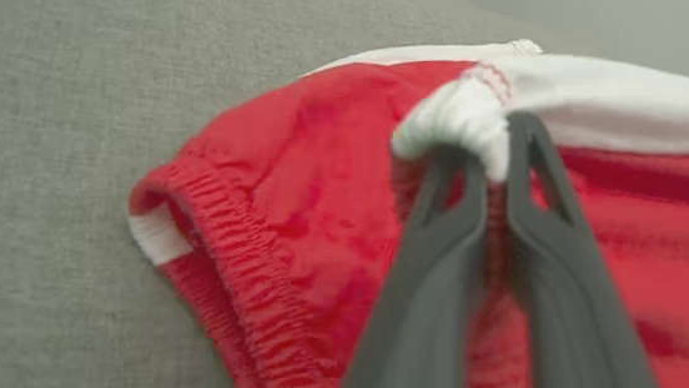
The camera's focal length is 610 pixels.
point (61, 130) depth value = 22.5 centimeters
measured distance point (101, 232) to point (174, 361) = 4.5 centimeters
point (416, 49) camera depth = 32.7 centimeters
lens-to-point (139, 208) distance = 21.3 centimeters
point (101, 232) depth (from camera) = 20.9 centimeters
